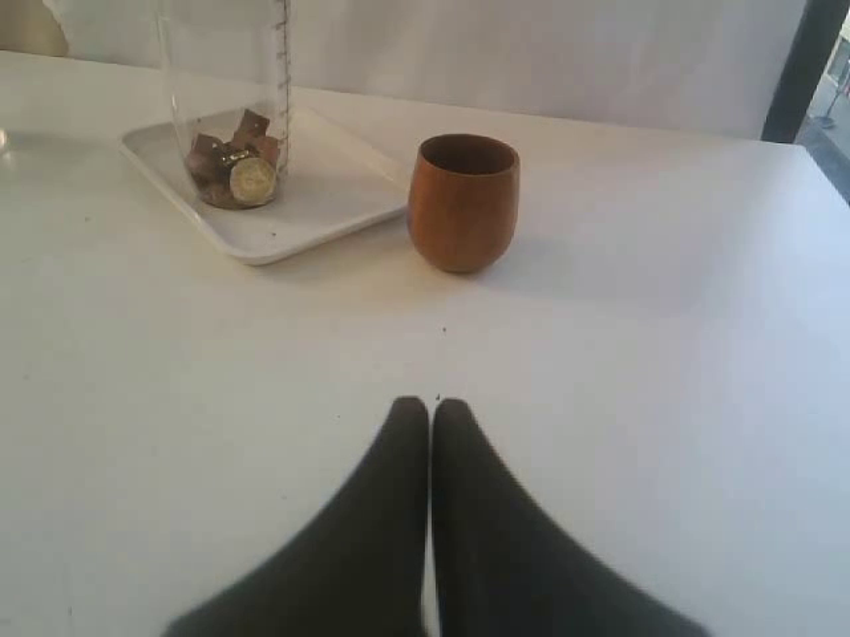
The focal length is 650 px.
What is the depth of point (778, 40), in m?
0.65
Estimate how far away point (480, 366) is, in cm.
37.0
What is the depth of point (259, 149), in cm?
46.6
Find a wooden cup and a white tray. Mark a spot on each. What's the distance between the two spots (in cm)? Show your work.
Wooden cup: at (465, 189), depth ~ 39.6 cm
White tray: at (343, 186), depth ~ 53.9 cm
Gap across the image ~ 9.5 cm
Depth gap = 53.9 - 39.6 = 14.3 cm
Straight-line distance = sqrt(gap across the image**2 + depth gap**2) = sqrt(9.5**2 + 14.3**2) = 17.2 cm
